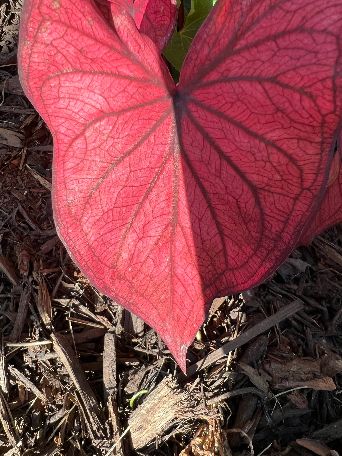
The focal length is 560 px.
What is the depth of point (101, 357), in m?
0.379
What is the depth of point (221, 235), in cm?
28.2
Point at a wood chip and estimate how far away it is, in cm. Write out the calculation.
Location: (246, 336)
Edge pixels: (186, 374), (302, 302)
Size in pixels = sqrt((302 - 186)**2 + (374 - 302)**2) = 137 px
True size ~ 9.0 cm
Distance from the camera = focal length * true size / size in pixels = 560 * 9.0 / 137 = 36.8 cm
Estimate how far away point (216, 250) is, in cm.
28.3
